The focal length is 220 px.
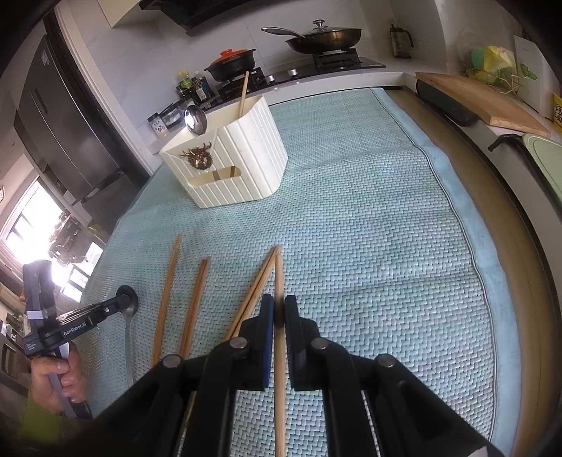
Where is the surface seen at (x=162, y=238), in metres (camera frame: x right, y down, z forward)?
(-0.212, -0.008, 0.355)

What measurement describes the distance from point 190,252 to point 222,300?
0.332 ft

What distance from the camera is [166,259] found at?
0.314m

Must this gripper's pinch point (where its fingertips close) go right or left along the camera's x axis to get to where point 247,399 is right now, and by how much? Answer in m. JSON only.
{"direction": "left", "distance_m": 0.029}

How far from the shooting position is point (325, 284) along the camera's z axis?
0.202 meters

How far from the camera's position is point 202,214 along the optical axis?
35.4cm

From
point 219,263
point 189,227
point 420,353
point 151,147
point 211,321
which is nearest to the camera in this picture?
point 420,353

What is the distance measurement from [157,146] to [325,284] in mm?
933

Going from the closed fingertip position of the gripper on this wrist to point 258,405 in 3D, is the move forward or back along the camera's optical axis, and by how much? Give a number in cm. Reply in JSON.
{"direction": "forward", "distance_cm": 2.0}

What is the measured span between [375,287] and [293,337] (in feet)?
0.442

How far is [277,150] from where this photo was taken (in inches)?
12.27

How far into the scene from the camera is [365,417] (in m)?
0.037

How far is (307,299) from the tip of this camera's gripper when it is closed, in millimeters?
77

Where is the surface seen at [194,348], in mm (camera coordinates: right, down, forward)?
(-91, 114, 204)

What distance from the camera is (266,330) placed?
0.265 ft

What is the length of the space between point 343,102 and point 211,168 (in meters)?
0.422

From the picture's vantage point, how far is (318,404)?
13.6 centimetres

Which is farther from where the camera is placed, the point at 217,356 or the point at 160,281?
the point at 160,281

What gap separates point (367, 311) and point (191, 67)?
143.9 centimetres

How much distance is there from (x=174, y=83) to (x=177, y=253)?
1160 millimetres

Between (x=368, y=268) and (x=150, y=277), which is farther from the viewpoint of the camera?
(x=150, y=277)

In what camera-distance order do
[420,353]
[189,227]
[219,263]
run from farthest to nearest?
[189,227], [219,263], [420,353]

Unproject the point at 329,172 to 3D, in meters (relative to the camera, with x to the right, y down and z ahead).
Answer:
(0.075, -0.103, 0.296)

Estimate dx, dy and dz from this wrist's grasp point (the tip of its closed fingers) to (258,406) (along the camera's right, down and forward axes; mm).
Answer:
(-18, 106, 19)

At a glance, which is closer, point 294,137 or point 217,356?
point 217,356

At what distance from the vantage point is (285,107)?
0.536 meters

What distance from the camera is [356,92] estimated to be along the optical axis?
1.544ft
